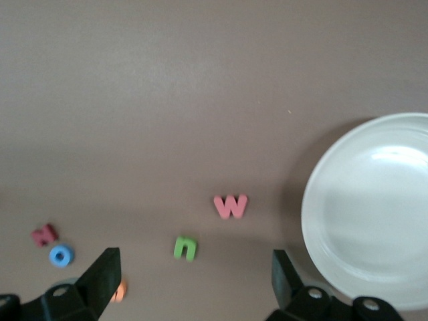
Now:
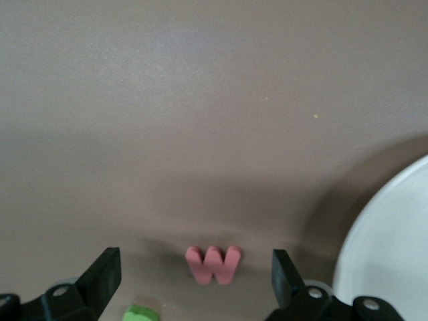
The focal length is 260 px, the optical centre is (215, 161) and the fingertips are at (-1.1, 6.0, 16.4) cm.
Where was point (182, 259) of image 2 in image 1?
[211, 203]
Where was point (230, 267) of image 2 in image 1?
[241, 206]
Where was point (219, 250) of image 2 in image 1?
[234, 196]
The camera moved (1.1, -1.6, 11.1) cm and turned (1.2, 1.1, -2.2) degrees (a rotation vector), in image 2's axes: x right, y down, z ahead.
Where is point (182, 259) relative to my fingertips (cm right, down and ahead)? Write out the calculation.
Same point in image 1: (211, 203)
Lens distortion: small
With the camera's turn undone = (211, 203) rotated by (-1.2, -1.1, 2.2) degrees = (204, 208)
Shift in y = 208 - 259 = -51 px
Pixels from centre = 208 - 161 = 47 px
Depth = (focal length * move down - pixels from centre * move ahead) / shift = (260 * (-1.6) - 47 * 11.1) / (-51) = (-416 - 521.7) / (-51) = -937.7 / (-51) = 18.4 cm
Right of the camera = (x - centre x) * depth / focal length = (182 - 215) * 18.4 / 260 = -2.3 cm
Down from the camera = (y - centre y) * depth / focal length = (259 - 161) * 18.4 / 260 = 6.9 cm
From the fingertips = (right, down, depth) - fingertips = (-2.3, 6.9, 18.4) - (-1.1, 6.0, 16.4) = (-1.2, 0.9, 2.0) cm
Between the fingers? no
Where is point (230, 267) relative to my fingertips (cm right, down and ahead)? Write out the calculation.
Same point in image 1: (241, 206)
Lens distortion: small
With the camera's turn undone = (241, 206) rotated by (-1.2, -1.1, 2.2) degrees = (234, 212)
Shift in y = 212 - 267 = -55 px
Pixels from centre = 212 - 161 = 51 px
Depth = (focal length * move down - pixels from centre * move ahead) / shift = (260 * (-1.6) - 51 * 11.1) / (-55) = (-416 - 566.1) / (-55) = -982.1 / (-55) = 17.9 cm
Right of the camera = (x - centre x) * depth / focal length = (230 - 215) * 17.9 / 260 = 1.0 cm
Down from the camera = (y - centre y) * depth / focal length = (267 - 161) * 17.9 / 260 = 7.3 cm
From the fingertips = (right, down, depth) - fingertips = (1.0, 7.3, 17.9) - (-1.1, 6.0, 16.4) = (2.1, 1.3, 1.5) cm
Between the fingers? maybe
